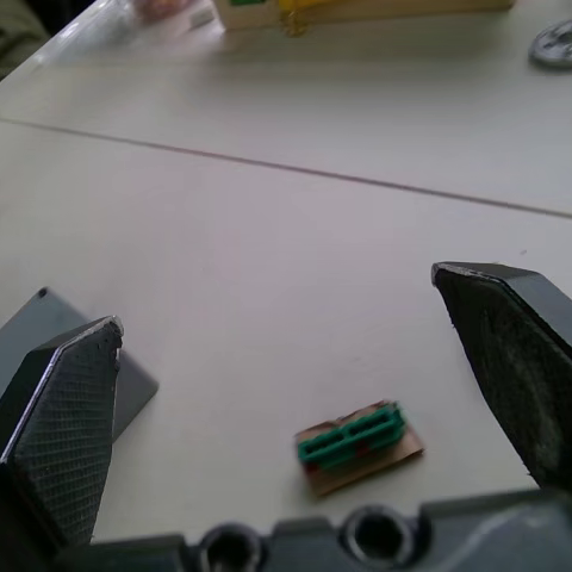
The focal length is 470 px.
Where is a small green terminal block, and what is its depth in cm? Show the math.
Pixel: (379, 429)
Edge pixels: (302, 463), (402, 419)
Size in the image = √((402 − 302)² + (463 − 419)²) = 109 px
True size ≈ 4.4 cm
Distance from the camera = focal length × true size ÷ size in the image = 470 × 4.4 ÷ 109 = 19.0 cm
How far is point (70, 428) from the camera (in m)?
0.073
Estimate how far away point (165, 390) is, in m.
0.240
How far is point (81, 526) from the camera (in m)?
0.070
